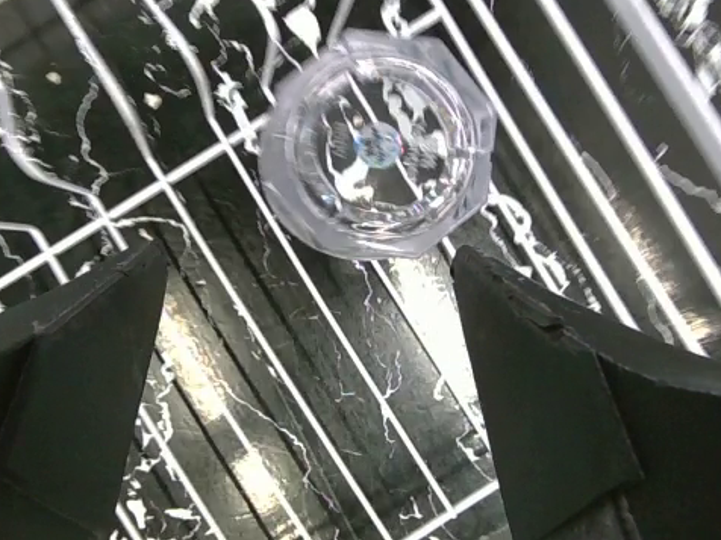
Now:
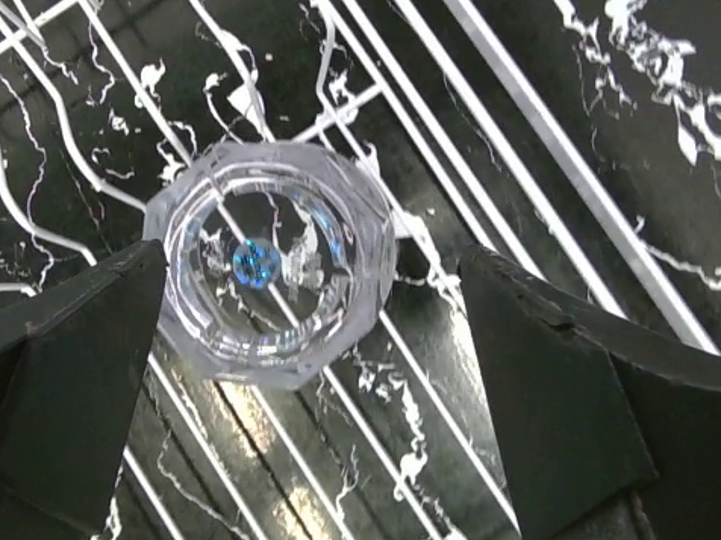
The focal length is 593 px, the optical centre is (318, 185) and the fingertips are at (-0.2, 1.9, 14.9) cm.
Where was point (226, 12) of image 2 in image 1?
out of view
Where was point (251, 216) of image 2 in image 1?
[377, 102]
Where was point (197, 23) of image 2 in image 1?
out of view
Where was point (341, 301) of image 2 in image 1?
[458, 181]
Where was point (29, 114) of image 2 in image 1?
[80, 27]
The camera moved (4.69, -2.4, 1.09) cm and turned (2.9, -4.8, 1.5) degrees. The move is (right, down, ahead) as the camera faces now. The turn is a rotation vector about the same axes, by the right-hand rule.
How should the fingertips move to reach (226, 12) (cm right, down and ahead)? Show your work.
Match in image 1: out of view, so can't triangulate
Depth by eye ~ 27.4 cm
Right of the camera = (x - centre x) * depth / focal length = (226 - 318) * 27.4 / 593 = -4.3 cm
Down from the camera = (y - centre y) * depth / focal length = (12 - 185) * 27.4 / 593 = -8.0 cm
From the fingertips = (right, down, depth) - fingertips = (-4.3, -8.0, 27.4) - (-0.2, 1.9, 14.9) = (-4.1, -9.9, 12.5) cm
If I closed now, would that point be between the fingertips? no
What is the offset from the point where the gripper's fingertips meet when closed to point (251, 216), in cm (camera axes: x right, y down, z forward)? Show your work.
Match in image 1: (377, 102)
Lens distortion: small
With the camera's turn undone = (377, 102) rotated by (-2.9, 4.8, -1.5) degrees = (425, 129)
Shift in x = 425 - 251 = 174 px
Pixels from centre = 425 - 318 = 107 px
Depth = (focal length * move right - pixels from centre * move ahead) / shift = (593 * 4.69 - 107 * 1.09) / 174 = (2781.17 - 116.63) / 174 = 2664.54 / 174 = 15.3 cm
Right of the camera = (x - centre x) * depth / focal length = (251 - 318) * 15.3 / 593 = -1.7 cm
Down from the camera = (y - centre y) * depth / focal length = (216 - 185) * 15.3 / 593 = 0.8 cm
From the fingertips = (right, down, depth) - fingertips = (-1.7, 0.8, 15.3) - (-0.2, 1.9, 14.9) = (-1.5, -1.1, 0.4) cm
If I closed now, would that point be between the fingertips? maybe
